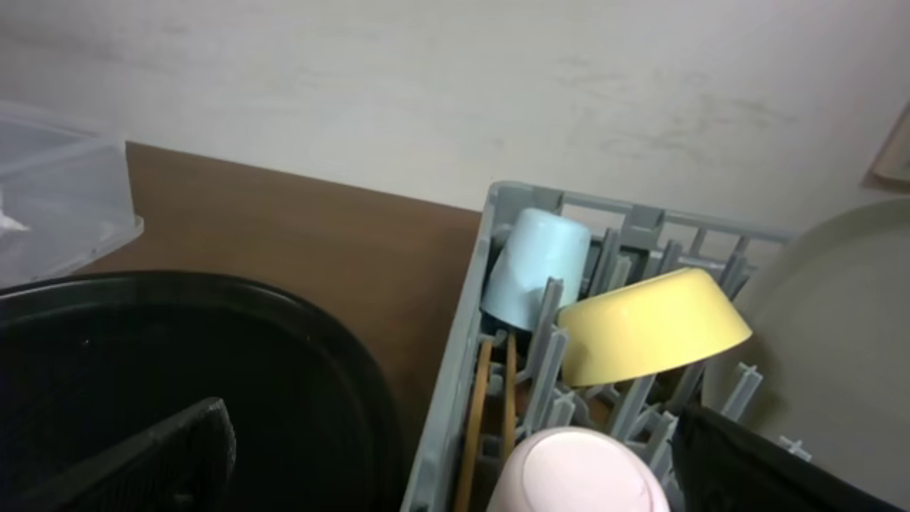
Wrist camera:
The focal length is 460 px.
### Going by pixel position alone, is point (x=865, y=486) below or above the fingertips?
below

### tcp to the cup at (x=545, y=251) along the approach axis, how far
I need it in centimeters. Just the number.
23.4

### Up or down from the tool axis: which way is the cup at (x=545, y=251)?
down

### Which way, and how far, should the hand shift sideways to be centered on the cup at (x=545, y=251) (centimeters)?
right 6.6

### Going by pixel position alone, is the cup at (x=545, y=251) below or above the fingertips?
above

